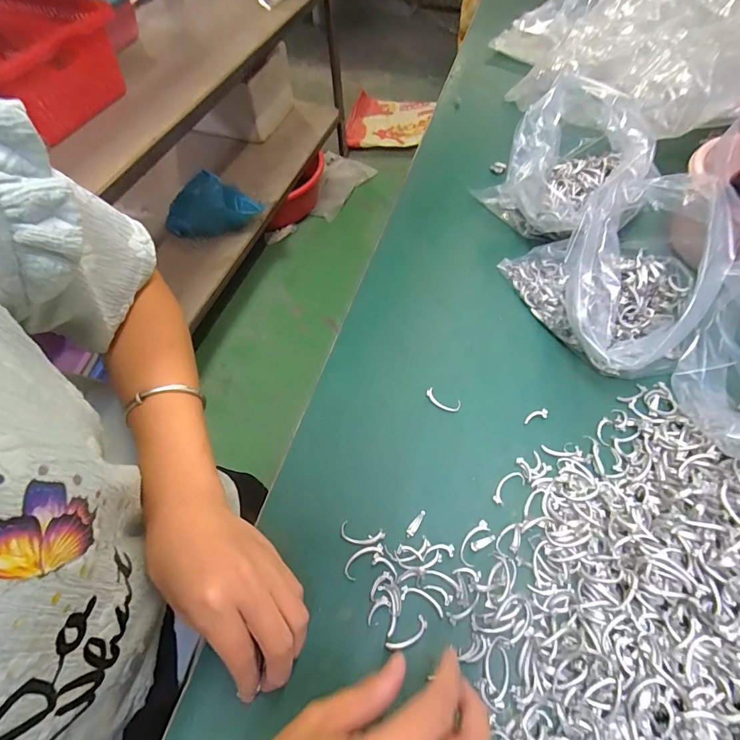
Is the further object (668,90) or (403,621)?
(668,90)

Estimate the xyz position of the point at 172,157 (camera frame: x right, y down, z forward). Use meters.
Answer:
(-0.693, -0.747, 1.402)

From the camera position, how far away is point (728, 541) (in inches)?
9.65

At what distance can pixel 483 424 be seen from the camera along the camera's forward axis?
33.7 cm

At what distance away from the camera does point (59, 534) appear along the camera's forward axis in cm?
16.7

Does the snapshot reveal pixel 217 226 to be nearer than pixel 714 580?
No

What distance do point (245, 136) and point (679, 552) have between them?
1.62 meters

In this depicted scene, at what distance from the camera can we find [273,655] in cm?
22.4

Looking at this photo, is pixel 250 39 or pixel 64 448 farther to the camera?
pixel 250 39

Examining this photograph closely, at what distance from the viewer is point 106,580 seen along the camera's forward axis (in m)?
0.20

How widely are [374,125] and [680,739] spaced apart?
1968 mm

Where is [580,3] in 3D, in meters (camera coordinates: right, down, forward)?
(0.312, -0.542, 0.590)

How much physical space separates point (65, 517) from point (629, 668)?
311mm

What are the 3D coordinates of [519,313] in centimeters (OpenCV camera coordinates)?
(14.7, -5.5, 39.4)

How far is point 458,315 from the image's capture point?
399 mm

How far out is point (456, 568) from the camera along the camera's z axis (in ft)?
0.92

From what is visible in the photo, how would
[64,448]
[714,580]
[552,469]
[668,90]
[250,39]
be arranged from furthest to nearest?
[250,39] → [668,90] → [552,469] → [714,580] → [64,448]

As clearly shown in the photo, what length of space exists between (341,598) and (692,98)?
0.60 m

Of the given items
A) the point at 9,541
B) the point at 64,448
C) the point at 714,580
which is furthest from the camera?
the point at 714,580

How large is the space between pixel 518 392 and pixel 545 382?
0.098 feet

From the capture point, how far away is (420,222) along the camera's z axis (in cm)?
46.5

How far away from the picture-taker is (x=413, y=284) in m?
0.42

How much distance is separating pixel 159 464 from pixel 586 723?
30.6 centimetres
